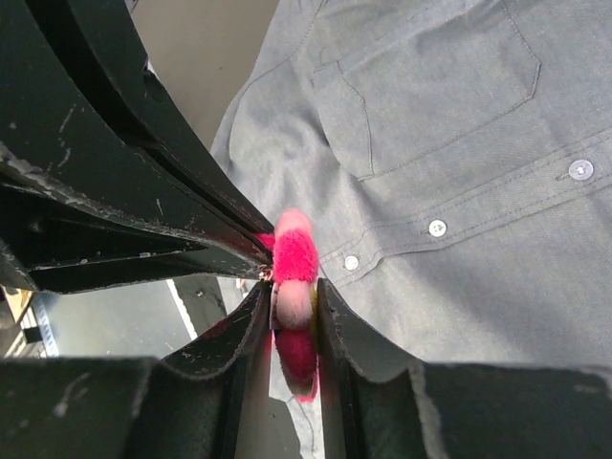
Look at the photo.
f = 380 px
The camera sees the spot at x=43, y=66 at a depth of 56 mm.
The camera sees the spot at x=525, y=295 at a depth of 233 mm.
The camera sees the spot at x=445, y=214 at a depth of 259 mm.
